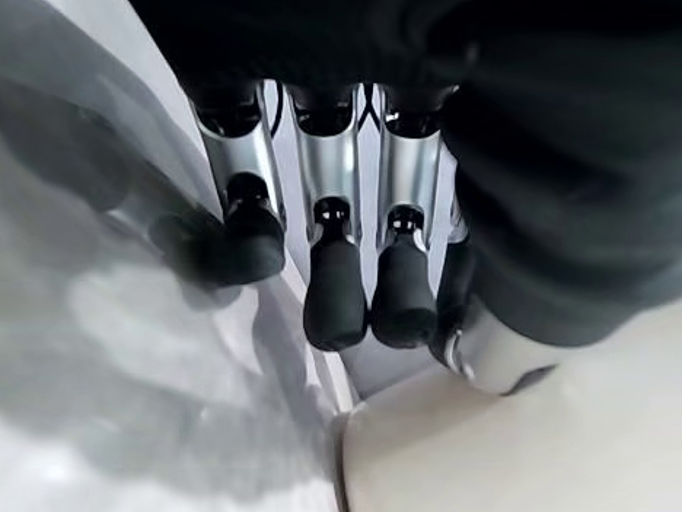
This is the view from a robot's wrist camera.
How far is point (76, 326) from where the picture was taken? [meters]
around 0.065 m

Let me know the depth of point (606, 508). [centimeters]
around 11.9 cm

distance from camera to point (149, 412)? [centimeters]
around 7.3 cm

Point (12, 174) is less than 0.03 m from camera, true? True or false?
false

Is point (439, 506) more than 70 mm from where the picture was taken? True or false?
true

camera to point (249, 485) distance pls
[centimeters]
around 9.2 cm

